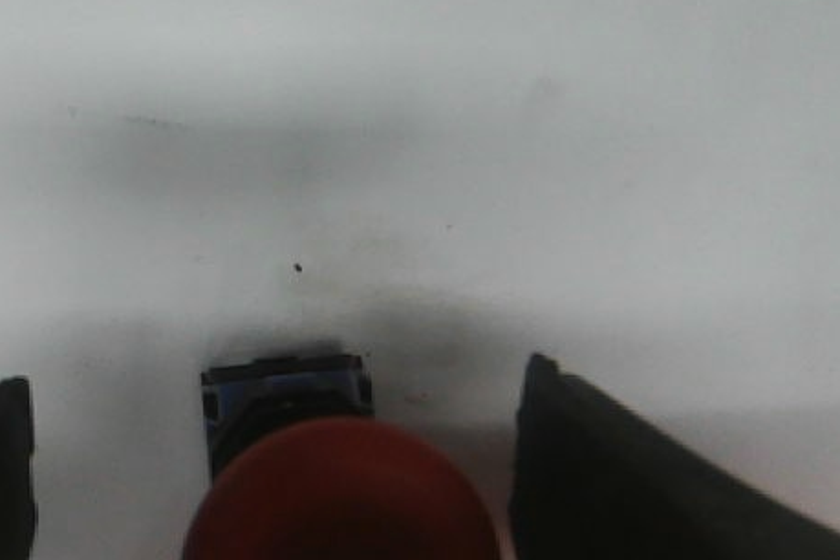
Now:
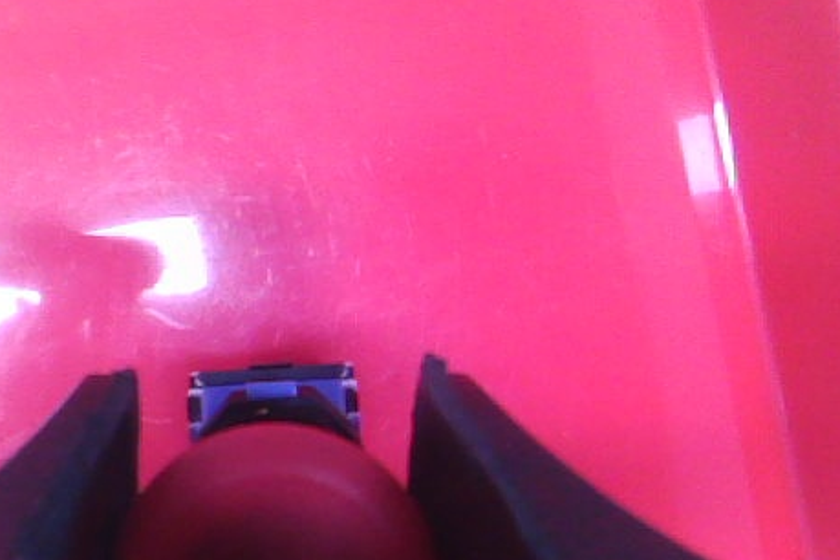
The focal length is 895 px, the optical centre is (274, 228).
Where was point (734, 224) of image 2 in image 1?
out of view
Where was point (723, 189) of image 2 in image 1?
out of view
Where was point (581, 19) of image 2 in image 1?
out of view
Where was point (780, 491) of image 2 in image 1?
out of view
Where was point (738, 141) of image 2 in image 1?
out of view
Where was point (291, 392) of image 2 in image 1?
on the gripper
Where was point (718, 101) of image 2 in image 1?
out of view
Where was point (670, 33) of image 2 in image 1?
out of view
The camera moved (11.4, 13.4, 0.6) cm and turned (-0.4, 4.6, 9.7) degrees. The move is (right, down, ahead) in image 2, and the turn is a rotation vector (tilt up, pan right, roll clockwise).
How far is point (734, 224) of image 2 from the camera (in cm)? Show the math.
Same point in image 1: out of view, so can't triangulate
Estimated depth ~ 21.4 cm
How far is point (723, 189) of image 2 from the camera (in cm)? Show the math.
Same point in image 1: out of view, so can't triangulate
Estimated depth ~ 21.4 cm
